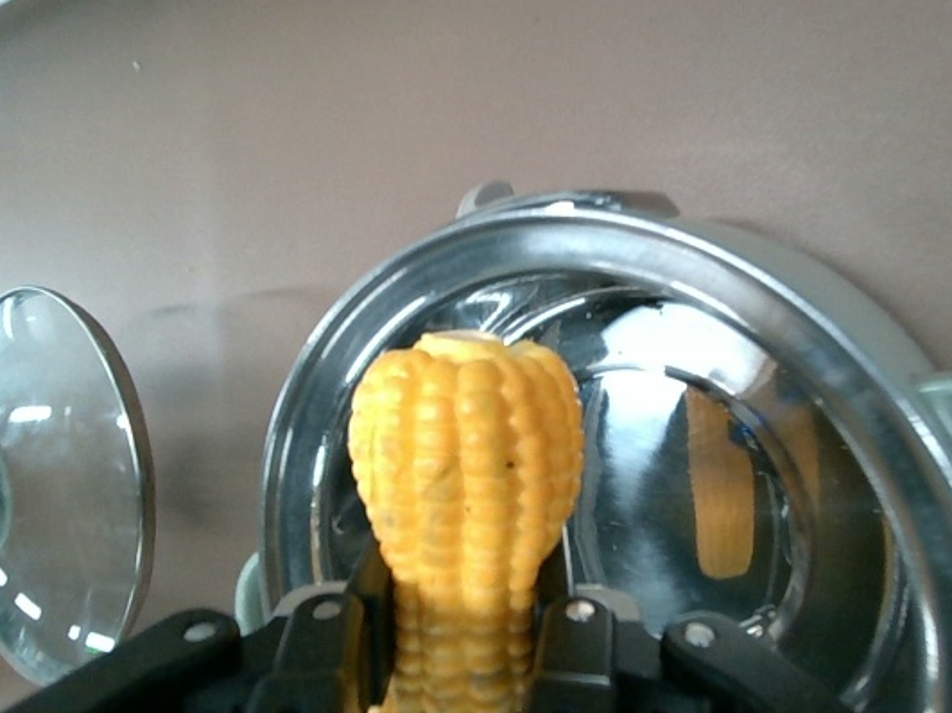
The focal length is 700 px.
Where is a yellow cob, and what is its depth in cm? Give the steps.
Position in the image: (467, 430)
Endpoints: (375, 532), (560, 532)
Apparent span = 560 − 375 = 185 px
Physical span ≈ 3.4 cm
Depth = focal length × physical span / apparent span = 700 × 3.4 / 185 = 12.9 cm
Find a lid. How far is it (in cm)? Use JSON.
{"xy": [43, 402], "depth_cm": 42.6}
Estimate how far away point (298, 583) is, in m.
0.262
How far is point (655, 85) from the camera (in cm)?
32.5
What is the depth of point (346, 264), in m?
0.418
